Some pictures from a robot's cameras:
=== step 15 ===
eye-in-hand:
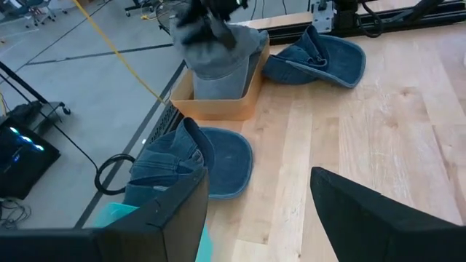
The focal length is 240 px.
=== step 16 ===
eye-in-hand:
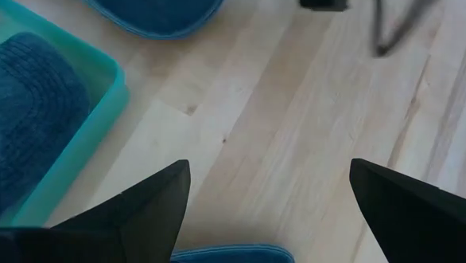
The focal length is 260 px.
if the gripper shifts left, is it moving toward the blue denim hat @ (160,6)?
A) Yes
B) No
A) Yes
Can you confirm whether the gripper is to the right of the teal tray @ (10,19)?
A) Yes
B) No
A) Yes
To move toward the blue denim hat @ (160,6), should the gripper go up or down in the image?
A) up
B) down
A) up
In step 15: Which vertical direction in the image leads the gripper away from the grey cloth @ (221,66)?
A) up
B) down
B) down
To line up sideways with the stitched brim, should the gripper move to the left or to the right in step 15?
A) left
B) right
A) left
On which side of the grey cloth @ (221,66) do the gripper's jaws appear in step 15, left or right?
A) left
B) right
B) right
